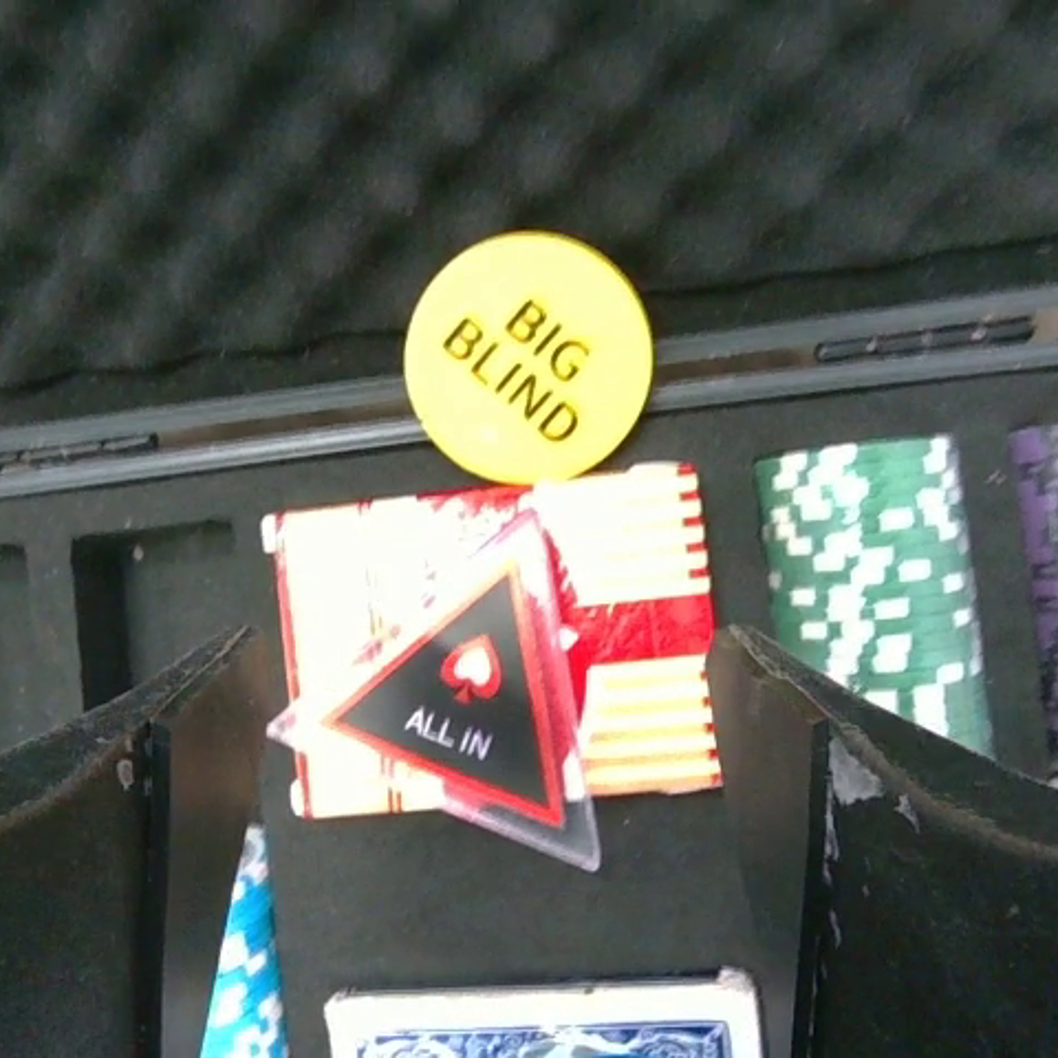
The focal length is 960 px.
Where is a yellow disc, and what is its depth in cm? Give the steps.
Position in the image: (530, 347)
Edges: (529, 232), (529, 481)
Span in pixels = 481 - 232 = 249 px
Physical span ~ 5.0 cm
Depth = focal length * physical span / span in pixels = 960 * 5.0 / 249 = 19.3 cm
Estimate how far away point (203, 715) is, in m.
0.116
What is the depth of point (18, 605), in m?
0.244
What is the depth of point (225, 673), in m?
0.124
